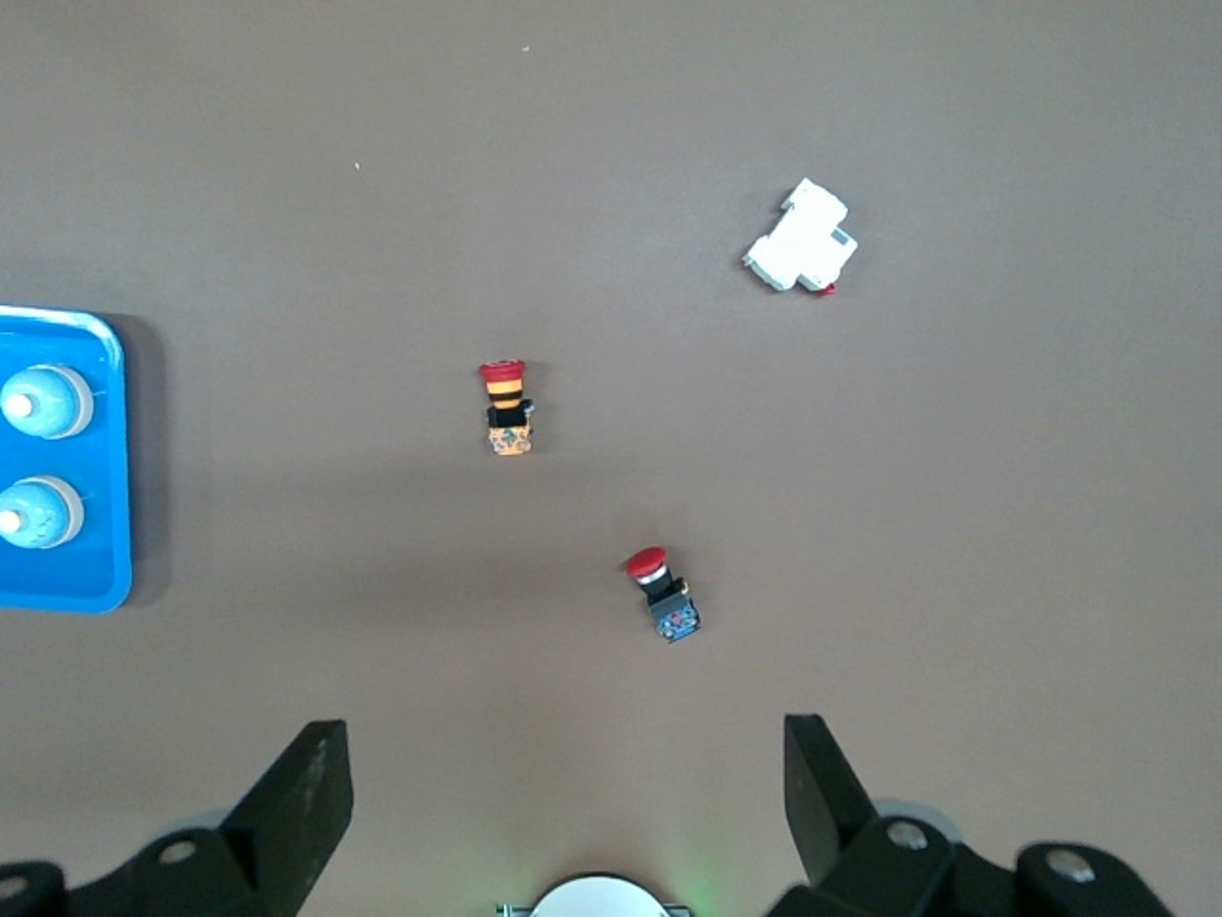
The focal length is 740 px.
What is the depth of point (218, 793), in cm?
71.0
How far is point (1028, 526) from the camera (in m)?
0.651
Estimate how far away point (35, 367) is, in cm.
61.6
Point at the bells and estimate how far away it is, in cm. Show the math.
Pixel: (37, 511)
Endpoints: (42, 478), (42, 549)
Size in the image = 549 - 478 = 71 px
Actual size ≈ 6.1 cm
Depth = focal length * actual size / size in the image = 740 * 6.1 / 71 = 63.6 cm
